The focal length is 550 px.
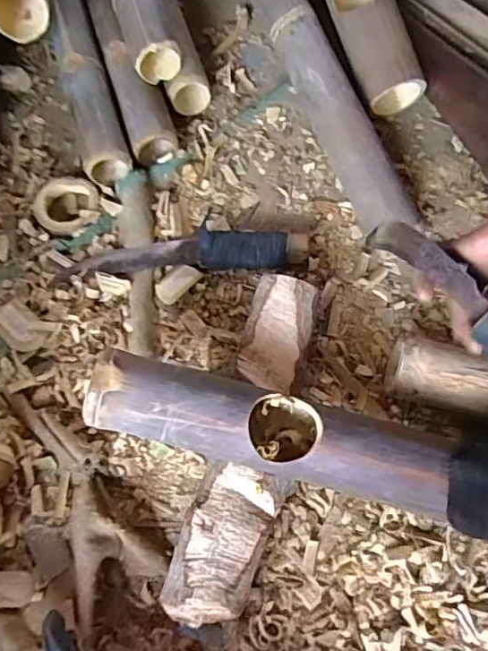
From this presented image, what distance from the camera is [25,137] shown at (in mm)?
716

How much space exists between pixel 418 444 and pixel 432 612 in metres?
0.17

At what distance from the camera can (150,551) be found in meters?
0.52

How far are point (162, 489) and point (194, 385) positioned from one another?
0.15m

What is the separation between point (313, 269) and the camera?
0.65 meters

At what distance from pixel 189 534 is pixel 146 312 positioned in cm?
24.1

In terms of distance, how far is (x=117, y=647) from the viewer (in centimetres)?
49.4

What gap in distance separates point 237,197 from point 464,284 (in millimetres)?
328

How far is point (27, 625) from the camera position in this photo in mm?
502

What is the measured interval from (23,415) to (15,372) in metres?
0.05

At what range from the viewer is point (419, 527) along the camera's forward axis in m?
0.53

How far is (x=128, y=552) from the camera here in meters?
0.52

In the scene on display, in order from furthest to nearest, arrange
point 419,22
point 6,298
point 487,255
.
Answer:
point 419,22, point 6,298, point 487,255

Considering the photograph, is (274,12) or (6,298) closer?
(6,298)

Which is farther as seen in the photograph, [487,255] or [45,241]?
[45,241]

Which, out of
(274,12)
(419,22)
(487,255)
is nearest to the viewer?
(487,255)

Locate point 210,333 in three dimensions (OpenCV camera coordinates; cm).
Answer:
(-3.7, 0.9, 61.3)

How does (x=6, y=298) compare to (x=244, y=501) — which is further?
(x=6, y=298)

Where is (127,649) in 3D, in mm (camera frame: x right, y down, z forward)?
(-105, 292, 494)

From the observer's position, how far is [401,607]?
508 millimetres

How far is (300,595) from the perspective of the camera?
0.51m

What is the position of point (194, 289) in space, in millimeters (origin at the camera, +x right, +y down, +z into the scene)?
(-56, -40, 628)

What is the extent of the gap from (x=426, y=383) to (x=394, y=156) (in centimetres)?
32.1
